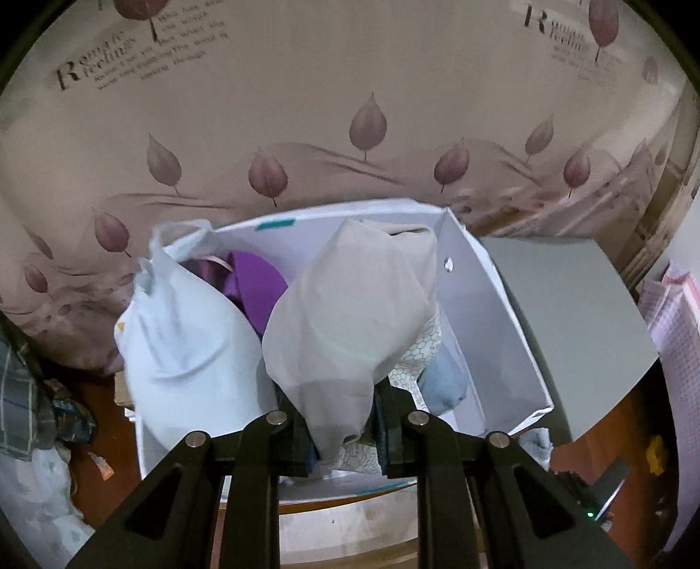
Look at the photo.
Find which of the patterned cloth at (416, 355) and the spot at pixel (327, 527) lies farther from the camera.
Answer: spot at pixel (327, 527)
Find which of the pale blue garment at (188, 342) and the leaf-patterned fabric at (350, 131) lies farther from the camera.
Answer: leaf-patterned fabric
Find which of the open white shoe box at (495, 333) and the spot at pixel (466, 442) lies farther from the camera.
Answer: open white shoe box at (495, 333)
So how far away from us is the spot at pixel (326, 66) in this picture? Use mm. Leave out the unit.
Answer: 226
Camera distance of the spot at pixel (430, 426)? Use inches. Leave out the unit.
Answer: 2.9
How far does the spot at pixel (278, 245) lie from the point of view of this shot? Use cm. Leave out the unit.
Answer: 26.4
